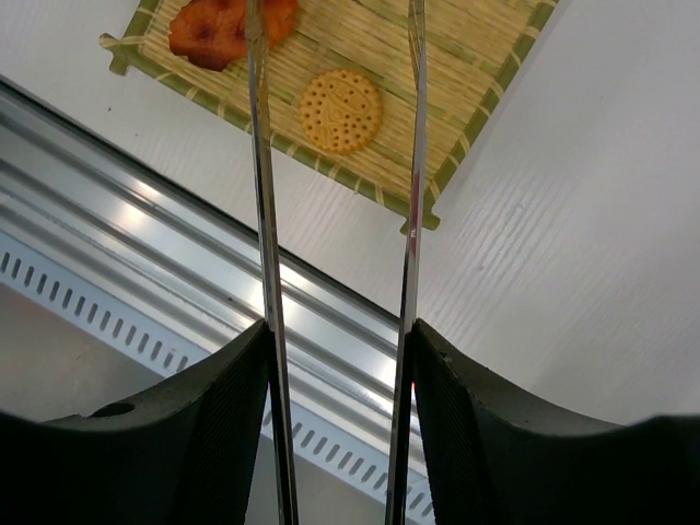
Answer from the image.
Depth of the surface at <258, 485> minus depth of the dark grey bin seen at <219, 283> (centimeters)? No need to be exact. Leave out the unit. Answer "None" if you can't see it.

None

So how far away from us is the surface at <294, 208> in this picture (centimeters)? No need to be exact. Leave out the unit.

28

